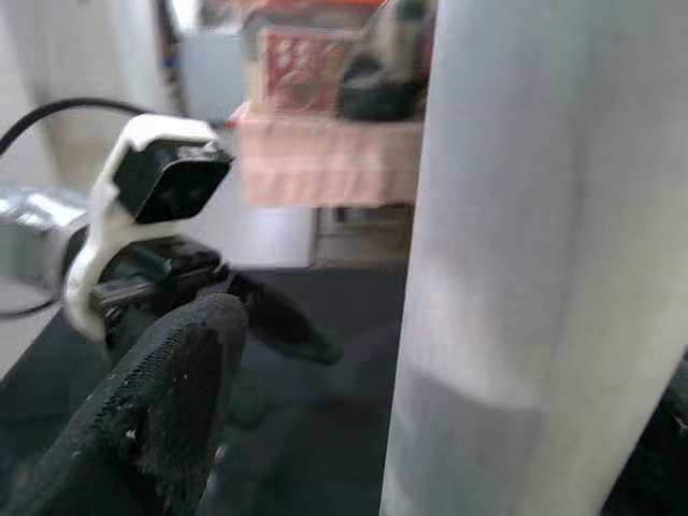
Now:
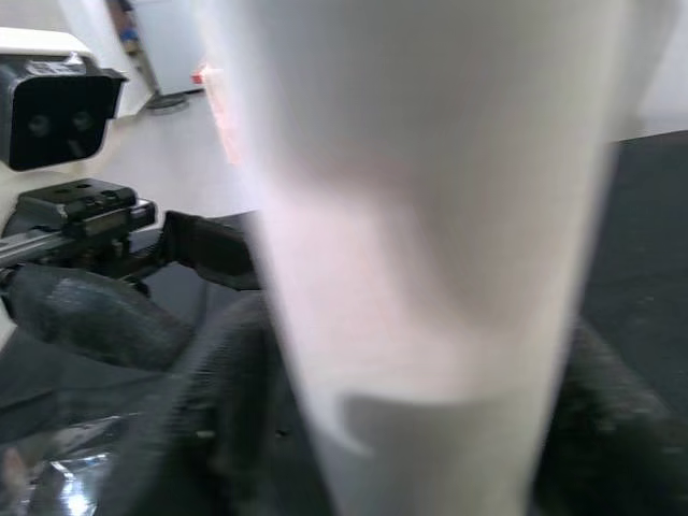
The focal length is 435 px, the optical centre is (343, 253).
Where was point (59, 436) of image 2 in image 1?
hidden
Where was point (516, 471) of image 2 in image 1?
out of view
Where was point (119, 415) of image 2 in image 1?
hidden
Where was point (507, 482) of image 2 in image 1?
out of view
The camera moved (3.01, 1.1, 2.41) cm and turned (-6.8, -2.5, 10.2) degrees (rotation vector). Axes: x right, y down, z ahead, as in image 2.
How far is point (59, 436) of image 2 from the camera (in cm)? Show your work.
Same point in image 1: hidden, so can't triangulate
Depth ≈ 24.5 cm
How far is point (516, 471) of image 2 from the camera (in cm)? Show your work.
Same point in image 1: out of view, so can't triangulate
Depth ≈ 6.4 cm
